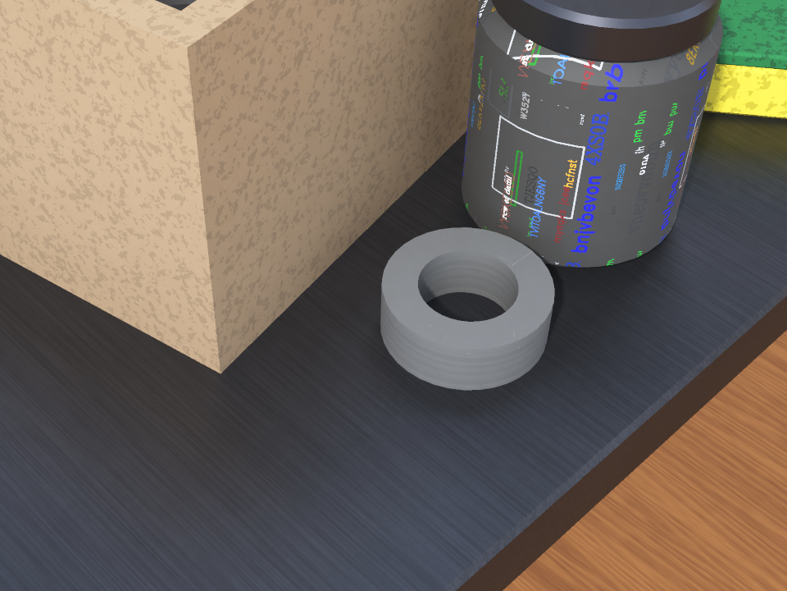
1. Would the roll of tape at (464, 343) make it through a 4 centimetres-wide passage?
No.
